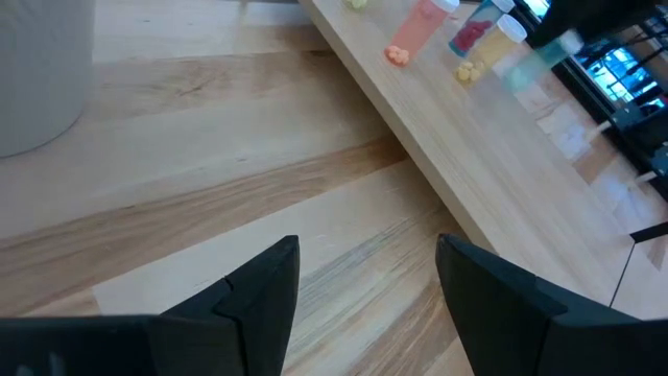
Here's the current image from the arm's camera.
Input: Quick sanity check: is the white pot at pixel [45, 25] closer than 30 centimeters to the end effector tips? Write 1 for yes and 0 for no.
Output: 1
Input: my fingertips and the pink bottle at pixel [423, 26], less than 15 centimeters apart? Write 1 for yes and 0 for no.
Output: 0
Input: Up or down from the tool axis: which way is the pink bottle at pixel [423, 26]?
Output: up
